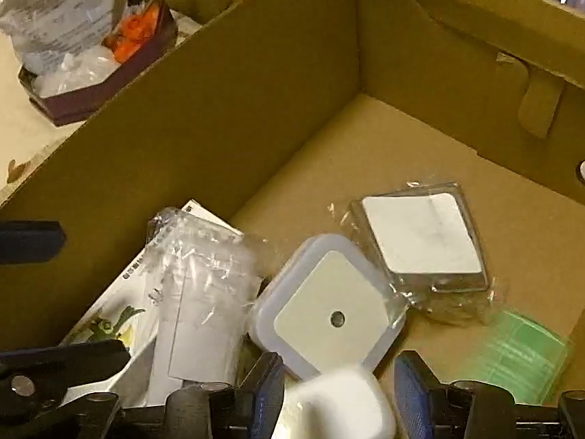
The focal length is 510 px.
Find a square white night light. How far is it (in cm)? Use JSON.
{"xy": [331, 307], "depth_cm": 22.9}
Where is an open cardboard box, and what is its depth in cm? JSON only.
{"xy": [224, 121], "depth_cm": 25.8}
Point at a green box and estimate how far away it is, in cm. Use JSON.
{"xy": [520, 348], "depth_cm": 19.5}
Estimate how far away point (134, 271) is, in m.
0.233
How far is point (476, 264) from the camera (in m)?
0.250
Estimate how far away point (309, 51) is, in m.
0.285
